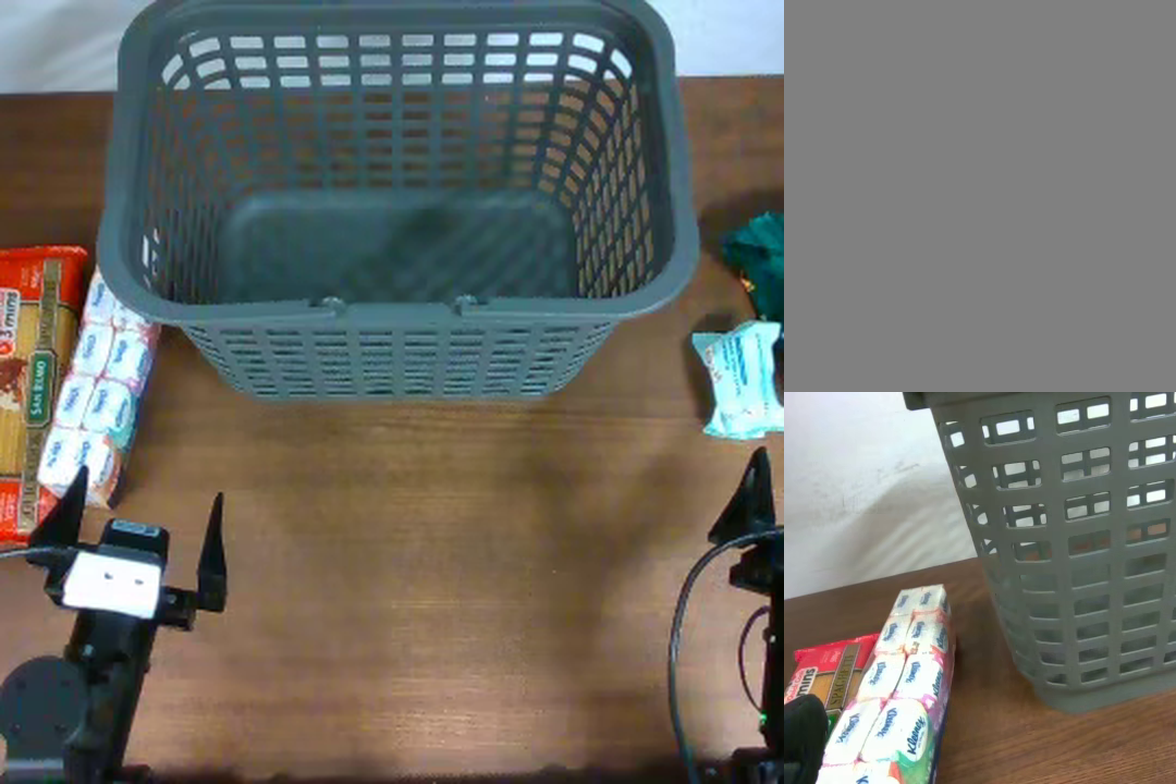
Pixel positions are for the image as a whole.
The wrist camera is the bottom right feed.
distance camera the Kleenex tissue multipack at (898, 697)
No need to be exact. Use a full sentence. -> From the lens, the Kleenex tissue multipack at (898, 697) is about 10in away.
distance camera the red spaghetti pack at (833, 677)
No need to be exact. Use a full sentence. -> From the lens, the red spaghetti pack at (833, 677) is about 14in away.
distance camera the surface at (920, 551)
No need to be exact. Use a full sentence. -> From the lens, the surface at (920, 551) is about 25in away.
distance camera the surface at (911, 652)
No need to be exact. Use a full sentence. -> From the lens, the surface at (911, 652) is about 12in away.
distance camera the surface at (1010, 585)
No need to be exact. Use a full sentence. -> From the lens, the surface at (1010, 585) is about 9in away.
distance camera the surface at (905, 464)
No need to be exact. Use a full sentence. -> From the lens, the surface at (905, 464) is about 22in away.
